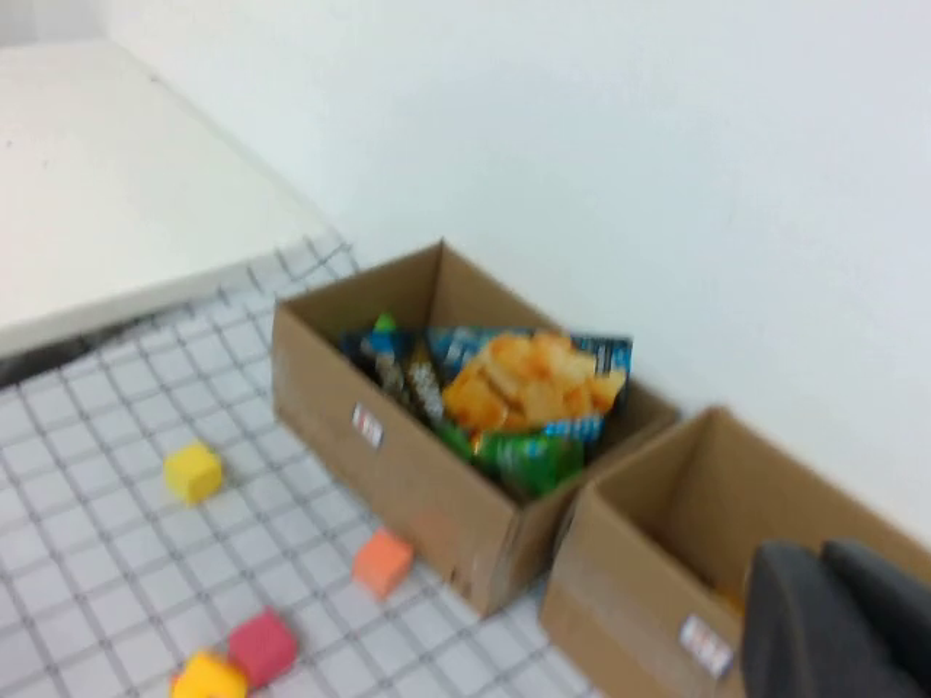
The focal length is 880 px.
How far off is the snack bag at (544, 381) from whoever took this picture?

approximately 70.8 cm

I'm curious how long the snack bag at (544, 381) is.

approximately 14.3 cm

